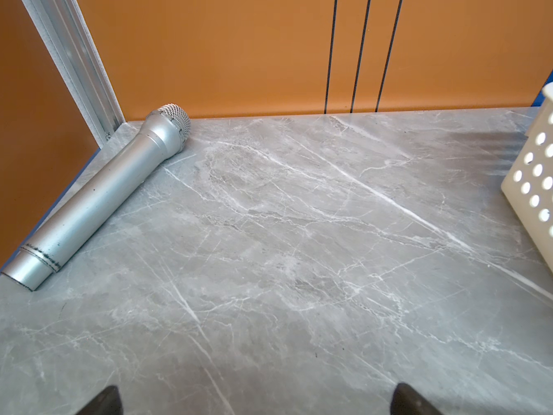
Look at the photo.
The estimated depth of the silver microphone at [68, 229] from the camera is 0.234 m.
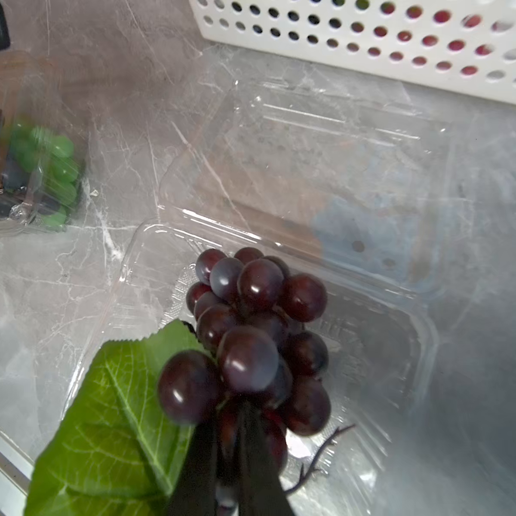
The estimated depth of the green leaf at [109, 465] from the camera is 0.081 m.
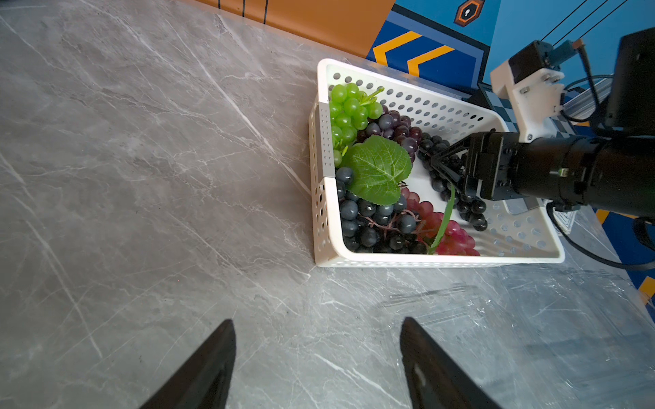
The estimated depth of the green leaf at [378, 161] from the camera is 0.242 m.
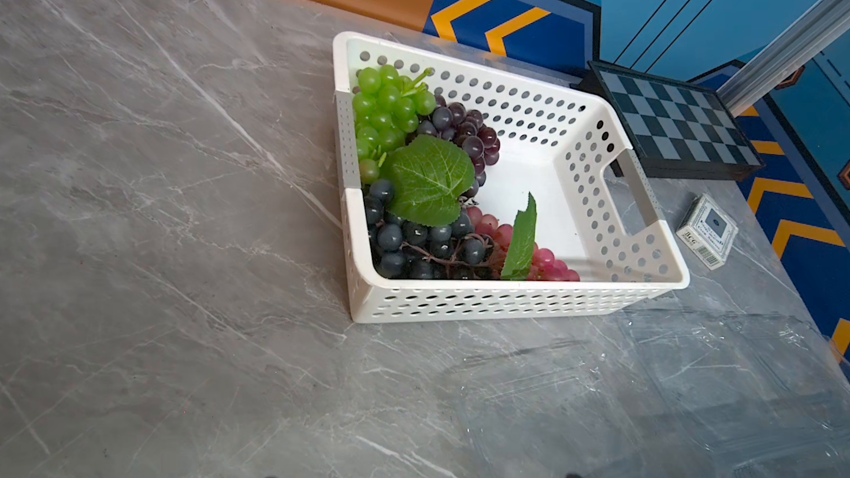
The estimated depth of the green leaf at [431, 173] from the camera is 0.296 m.
